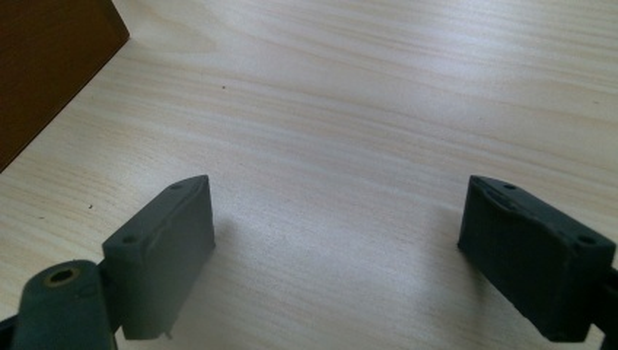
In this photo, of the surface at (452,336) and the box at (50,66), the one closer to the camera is the surface at (452,336).
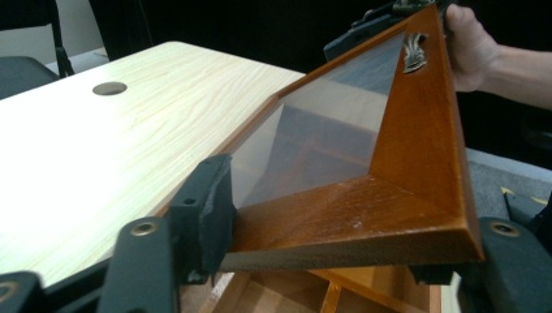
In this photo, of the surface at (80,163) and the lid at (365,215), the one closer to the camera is the lid at (365,215).
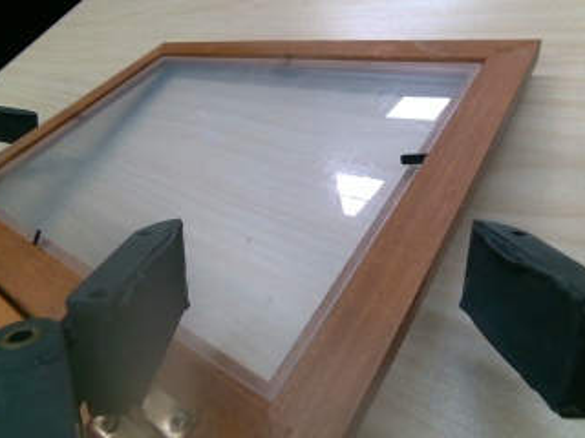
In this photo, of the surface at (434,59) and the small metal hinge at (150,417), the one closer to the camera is the small metal hinge at (150,417).
